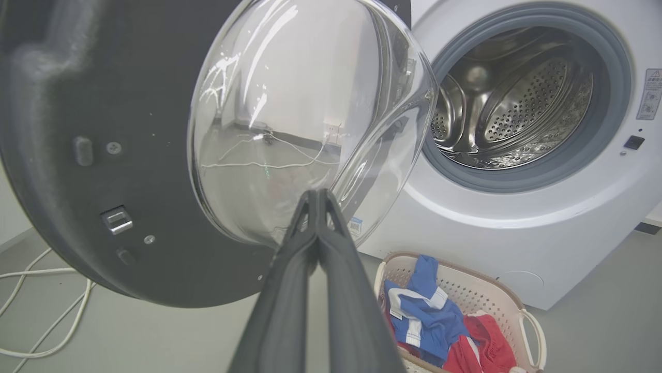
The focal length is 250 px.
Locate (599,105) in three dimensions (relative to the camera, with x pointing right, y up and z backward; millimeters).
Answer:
(472, 127, -418)

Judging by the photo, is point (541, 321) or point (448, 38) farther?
point (541, 321)

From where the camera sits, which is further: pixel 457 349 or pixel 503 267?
pixel 503 267

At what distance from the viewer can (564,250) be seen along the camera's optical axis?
53.2cm

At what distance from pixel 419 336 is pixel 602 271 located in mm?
800

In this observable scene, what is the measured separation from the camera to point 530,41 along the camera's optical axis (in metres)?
0.661

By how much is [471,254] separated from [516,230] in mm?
118

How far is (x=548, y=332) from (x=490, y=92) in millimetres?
674

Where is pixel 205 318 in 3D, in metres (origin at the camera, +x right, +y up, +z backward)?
(-0.281, -0.317, -0.568)

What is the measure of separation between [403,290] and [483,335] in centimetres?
17.8

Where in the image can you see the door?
(77,103)

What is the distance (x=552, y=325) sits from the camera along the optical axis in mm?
626

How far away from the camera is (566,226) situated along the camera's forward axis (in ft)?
1.647

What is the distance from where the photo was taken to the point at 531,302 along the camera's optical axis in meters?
0.635

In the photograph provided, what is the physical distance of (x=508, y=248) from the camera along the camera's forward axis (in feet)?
1.882

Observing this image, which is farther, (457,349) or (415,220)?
(415,220)

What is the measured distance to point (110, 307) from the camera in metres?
0.564

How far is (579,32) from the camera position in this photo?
365 millimetres
